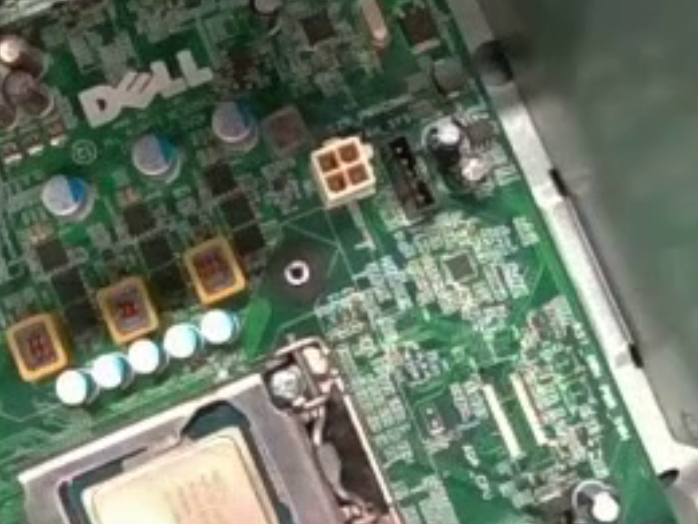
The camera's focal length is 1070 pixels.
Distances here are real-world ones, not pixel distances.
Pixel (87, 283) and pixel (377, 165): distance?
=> 2.4 inches
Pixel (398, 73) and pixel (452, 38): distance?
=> 0.5 inches
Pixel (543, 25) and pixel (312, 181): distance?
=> 2.1 inches
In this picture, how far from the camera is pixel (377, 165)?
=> 8.4 inches
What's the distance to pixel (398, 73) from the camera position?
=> 8.5 inches
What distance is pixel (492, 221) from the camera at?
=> 8.4 inches
